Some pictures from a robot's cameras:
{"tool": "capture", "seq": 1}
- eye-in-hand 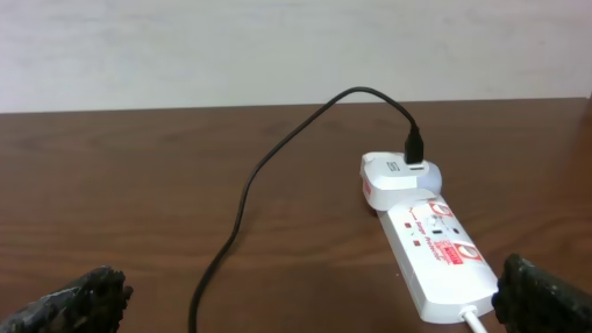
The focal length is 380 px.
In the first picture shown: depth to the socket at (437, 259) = 11.6 inches.
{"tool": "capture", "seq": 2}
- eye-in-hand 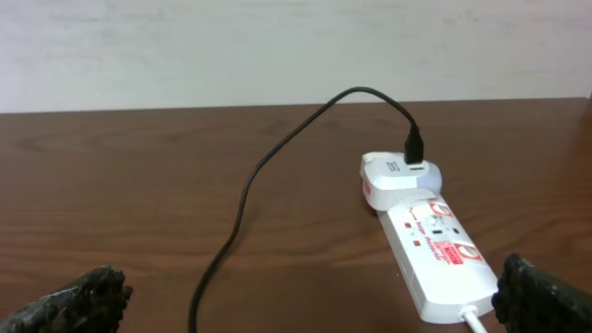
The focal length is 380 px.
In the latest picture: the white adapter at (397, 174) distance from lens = 13.4 inches.
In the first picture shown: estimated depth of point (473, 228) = 14.2 inches.
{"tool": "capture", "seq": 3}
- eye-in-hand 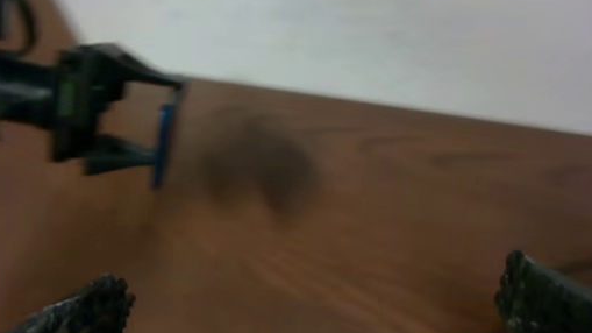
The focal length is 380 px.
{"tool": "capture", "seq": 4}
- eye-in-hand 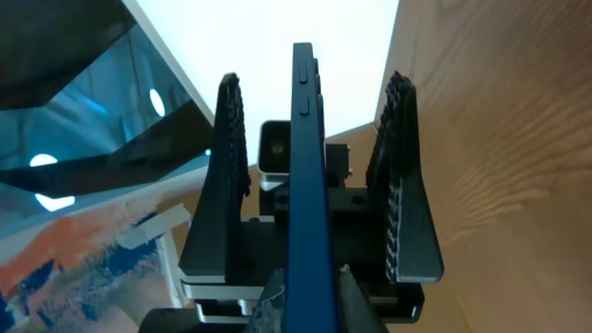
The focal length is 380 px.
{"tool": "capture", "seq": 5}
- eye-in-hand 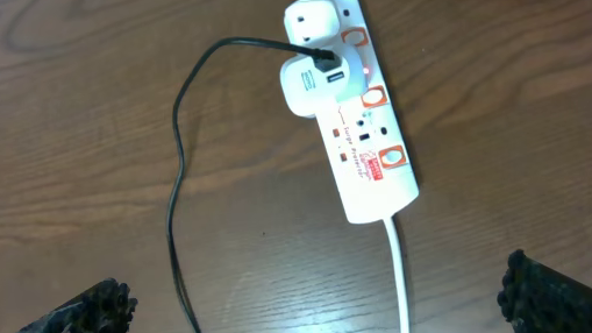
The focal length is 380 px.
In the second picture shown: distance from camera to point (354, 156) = 18.8 inches.
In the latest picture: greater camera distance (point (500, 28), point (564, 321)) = Point (500, 28).
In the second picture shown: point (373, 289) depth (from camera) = 11.9 inches.
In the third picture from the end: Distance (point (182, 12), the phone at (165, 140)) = 19.8 inches.
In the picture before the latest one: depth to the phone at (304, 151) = 4.2 inches.
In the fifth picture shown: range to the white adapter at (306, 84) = 11.9 inches.
